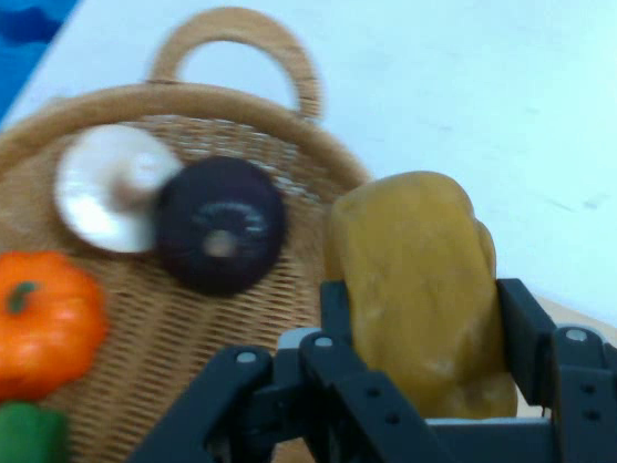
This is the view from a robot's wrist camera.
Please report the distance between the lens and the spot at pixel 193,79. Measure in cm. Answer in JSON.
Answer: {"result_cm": 53.7}
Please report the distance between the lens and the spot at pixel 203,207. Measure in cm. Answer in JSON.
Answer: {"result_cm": 36.6}
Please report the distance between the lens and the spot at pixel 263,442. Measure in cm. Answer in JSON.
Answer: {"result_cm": 13.8}
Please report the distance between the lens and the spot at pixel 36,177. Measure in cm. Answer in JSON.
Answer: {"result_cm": 41.0}
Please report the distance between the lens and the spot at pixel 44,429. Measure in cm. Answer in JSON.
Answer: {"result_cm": 31.0}
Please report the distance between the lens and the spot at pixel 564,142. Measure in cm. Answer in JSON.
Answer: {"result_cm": 53.1}
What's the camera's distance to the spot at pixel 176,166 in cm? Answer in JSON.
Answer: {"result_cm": 39.6}
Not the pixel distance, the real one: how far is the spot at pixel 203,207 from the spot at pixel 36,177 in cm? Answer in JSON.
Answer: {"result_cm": 11.7}
